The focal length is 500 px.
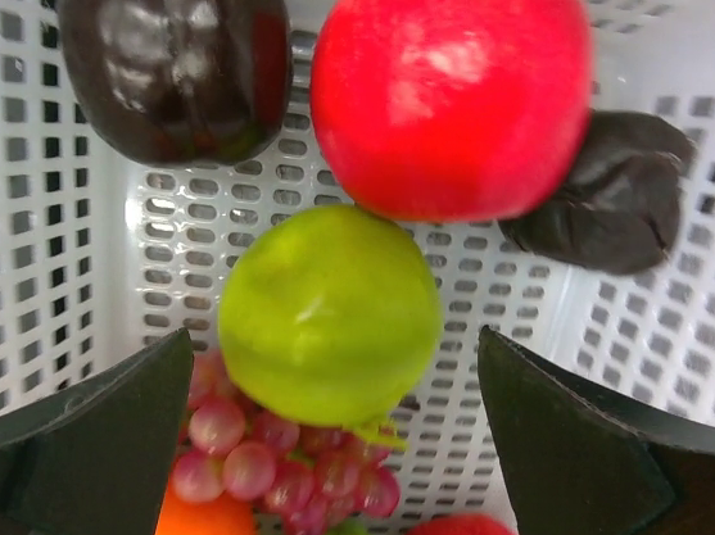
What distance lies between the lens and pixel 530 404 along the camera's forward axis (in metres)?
0.111

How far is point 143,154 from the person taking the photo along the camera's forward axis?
0.138 metres

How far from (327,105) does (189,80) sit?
36 millimetres

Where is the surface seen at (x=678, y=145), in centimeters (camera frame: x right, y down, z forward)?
(9.8, -3.7, 15.7)

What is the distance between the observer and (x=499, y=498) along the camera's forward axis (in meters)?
0.251

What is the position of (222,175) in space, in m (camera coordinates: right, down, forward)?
(-0.051, -0.035, 0.187)

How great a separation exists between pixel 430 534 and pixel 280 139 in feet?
0.611

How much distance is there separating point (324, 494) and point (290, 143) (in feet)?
0.433

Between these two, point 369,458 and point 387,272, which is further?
point 369,458

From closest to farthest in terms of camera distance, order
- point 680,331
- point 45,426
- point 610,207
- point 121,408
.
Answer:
point 45,426 → point 121,408 → point 610,207 → point 680,331

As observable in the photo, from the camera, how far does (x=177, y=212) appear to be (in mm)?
189

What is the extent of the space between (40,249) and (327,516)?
140mm

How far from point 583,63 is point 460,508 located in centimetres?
21.3

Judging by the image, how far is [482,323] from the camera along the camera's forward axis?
22.2 centimetres

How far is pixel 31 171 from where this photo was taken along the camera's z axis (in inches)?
5.60

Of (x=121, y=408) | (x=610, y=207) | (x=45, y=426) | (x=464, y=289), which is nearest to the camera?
(x=45, y=426)

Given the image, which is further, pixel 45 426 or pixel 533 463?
pixel 533 463

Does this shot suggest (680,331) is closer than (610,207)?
No

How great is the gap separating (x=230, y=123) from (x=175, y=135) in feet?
0.049

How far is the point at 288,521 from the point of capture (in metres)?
0.186

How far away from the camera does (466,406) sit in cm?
23.5

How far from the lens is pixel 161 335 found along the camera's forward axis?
203 millimetres

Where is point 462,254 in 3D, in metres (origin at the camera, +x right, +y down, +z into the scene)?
(0.044, -0.005, 0.211)
